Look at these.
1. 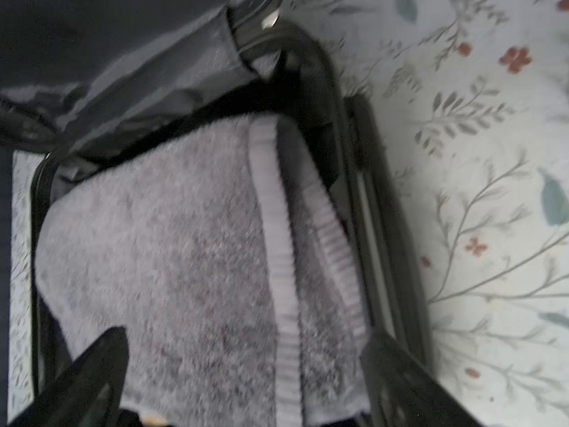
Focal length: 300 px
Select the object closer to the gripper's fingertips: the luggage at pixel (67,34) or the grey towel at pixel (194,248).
the grey towel
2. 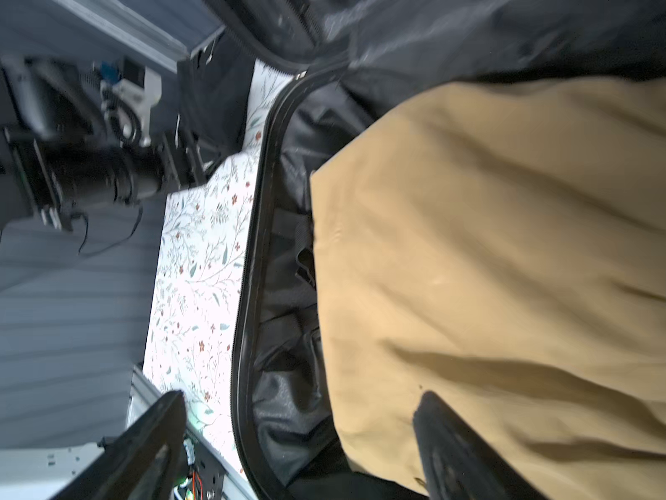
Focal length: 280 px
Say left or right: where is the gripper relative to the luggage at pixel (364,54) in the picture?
left
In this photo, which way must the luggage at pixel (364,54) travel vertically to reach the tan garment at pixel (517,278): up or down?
down
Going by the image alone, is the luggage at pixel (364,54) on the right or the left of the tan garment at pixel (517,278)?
left
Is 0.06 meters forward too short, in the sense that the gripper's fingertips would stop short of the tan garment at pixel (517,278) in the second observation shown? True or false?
true
